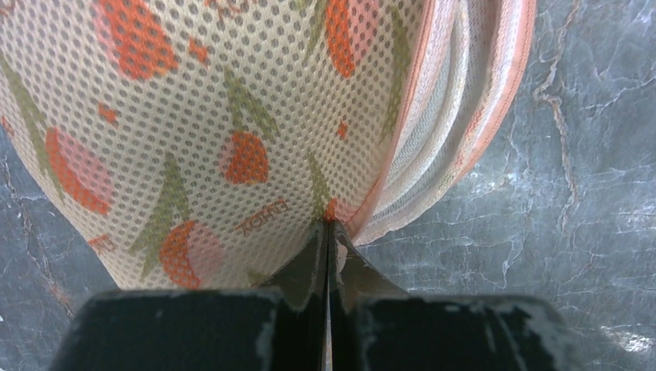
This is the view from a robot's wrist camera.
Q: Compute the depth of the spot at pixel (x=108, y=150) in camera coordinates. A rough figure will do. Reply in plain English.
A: The spot at pixel (x=108, y=150) is at a depth of 10 cm.
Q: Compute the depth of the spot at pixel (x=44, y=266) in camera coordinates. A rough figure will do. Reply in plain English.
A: The spot at pixel (x=44, y=266) is at a depth of 20 cm.
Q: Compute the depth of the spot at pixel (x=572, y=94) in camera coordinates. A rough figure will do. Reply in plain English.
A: The spot at pixel (x=572, y=94) is at a depth of 13 cm.
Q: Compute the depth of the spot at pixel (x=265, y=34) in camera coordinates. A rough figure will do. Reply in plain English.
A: The spot at pixel (x=265, y=34) is at a depth of 10 cm.
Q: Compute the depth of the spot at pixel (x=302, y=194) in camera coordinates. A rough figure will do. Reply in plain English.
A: The spot at pixel (x=302, y=194) is at a depth of 13 cm.
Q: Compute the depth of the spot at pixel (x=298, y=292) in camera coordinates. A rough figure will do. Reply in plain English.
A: The spot at pixel (x=298, y=292) is at a depth of 7 cm.
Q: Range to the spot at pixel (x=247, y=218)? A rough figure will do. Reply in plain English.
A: From where the picture was taken, the spot at pixel (x=247, y=218) is about 12 cm away.
